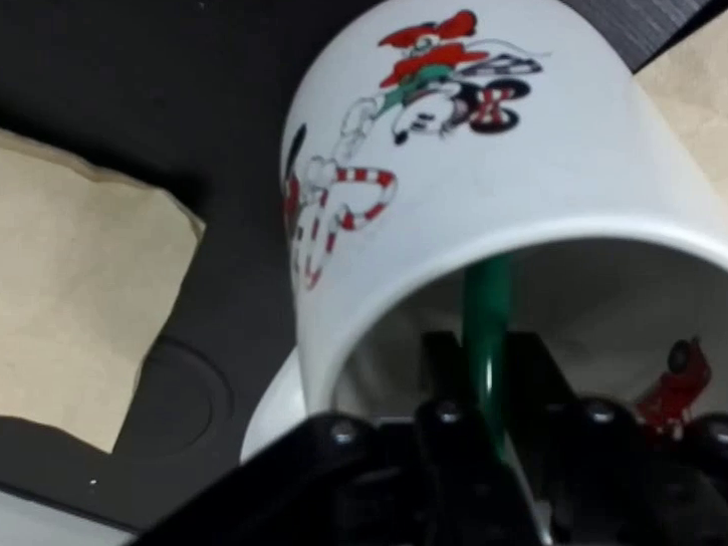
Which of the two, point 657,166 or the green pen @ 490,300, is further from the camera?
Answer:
the green pen @ 490,300
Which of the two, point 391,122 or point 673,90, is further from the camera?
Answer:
point 673,90
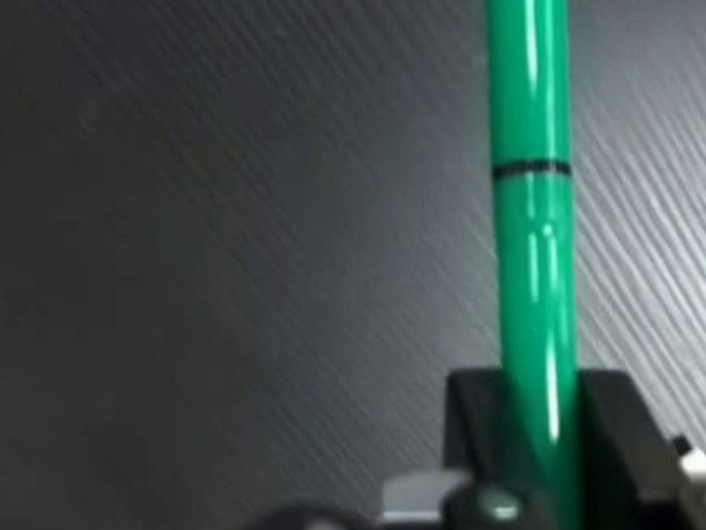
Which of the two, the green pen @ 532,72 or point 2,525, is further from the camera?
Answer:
point 2,525
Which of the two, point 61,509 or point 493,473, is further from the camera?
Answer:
point 61,509
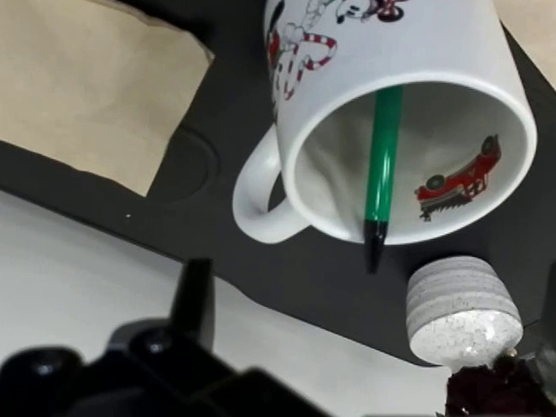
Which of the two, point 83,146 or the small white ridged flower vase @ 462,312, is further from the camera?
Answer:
the small white ridged flower vase @ 462,312
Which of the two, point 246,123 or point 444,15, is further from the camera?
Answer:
point 246,123
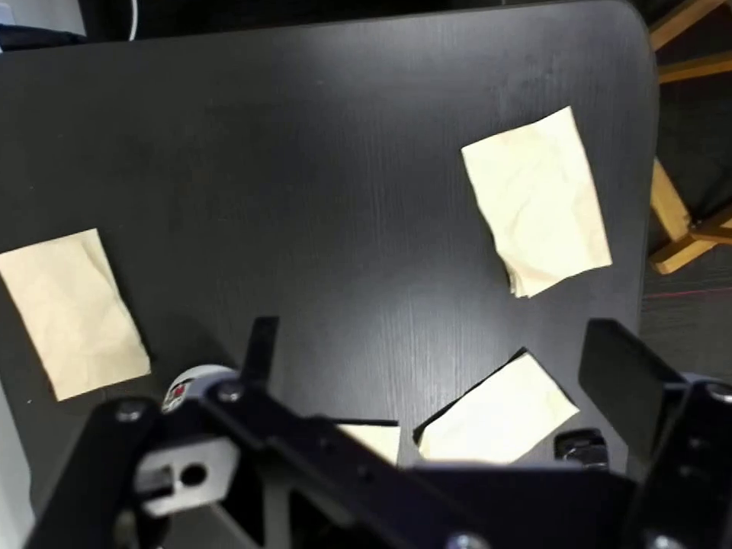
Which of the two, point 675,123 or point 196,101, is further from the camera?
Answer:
point 675,123
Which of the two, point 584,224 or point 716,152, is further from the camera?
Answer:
point 716,152
